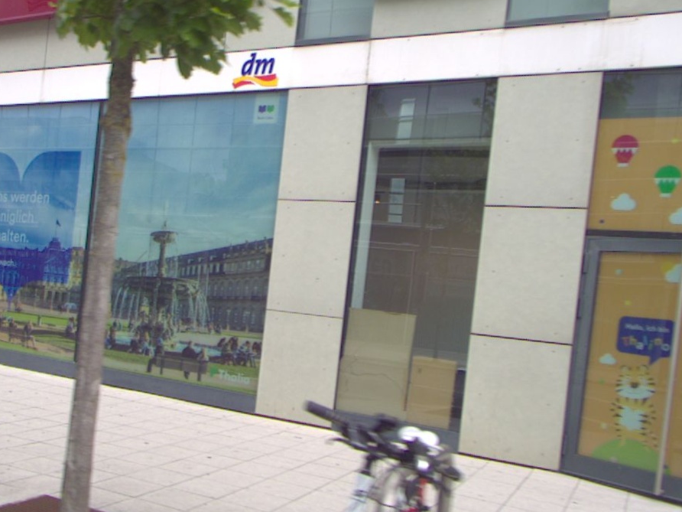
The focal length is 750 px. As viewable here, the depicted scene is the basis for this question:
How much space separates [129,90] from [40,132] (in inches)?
309

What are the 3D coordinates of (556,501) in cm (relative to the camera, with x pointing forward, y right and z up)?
(632, 171, -191)

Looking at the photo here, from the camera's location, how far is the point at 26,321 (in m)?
10.1

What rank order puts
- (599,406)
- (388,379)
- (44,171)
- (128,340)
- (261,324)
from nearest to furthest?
(599,406) → (388,379) → (261,324) → (128,340) → (44,171)

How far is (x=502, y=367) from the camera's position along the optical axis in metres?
7.66

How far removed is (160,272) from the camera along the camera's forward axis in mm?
9441

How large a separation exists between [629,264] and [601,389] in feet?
3.63

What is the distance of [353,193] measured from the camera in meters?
8.41

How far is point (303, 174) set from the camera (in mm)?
8665

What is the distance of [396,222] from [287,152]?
9.44 ft

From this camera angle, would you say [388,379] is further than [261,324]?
No

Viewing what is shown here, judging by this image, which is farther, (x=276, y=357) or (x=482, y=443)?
(x=276, y=357)

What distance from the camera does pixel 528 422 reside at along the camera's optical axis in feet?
24.6

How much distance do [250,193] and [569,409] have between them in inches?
162

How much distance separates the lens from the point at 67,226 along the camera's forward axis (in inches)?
394

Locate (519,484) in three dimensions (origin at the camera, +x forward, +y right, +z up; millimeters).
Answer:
(6759, 1521, -1911)

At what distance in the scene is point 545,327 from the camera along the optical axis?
7.55 meters

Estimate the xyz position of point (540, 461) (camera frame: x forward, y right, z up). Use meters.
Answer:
(7.42, 1.85, -1.88)

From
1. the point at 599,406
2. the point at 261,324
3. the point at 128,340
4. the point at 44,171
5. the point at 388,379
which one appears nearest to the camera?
the point at 599,406

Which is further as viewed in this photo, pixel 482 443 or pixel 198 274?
pixel 198 274

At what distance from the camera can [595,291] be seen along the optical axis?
742 centimetres

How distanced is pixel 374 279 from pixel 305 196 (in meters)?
2.89

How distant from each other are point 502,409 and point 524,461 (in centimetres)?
50
